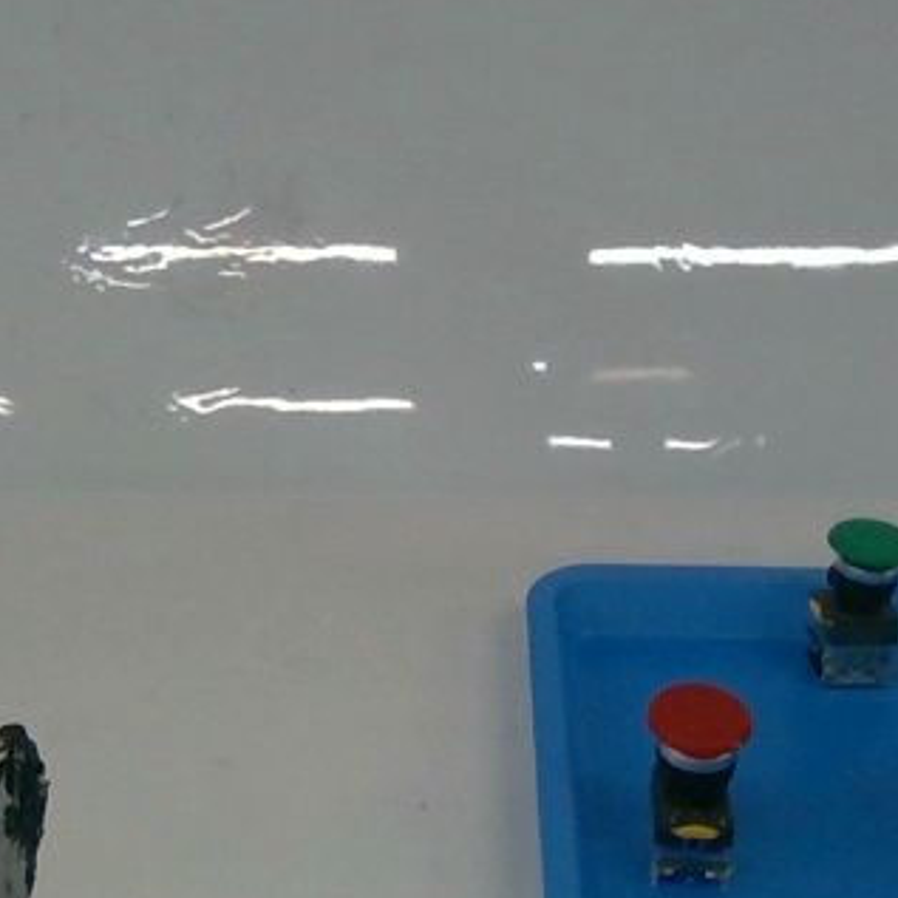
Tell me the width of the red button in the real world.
~3.5 cm

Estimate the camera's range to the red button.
~41.3 cm

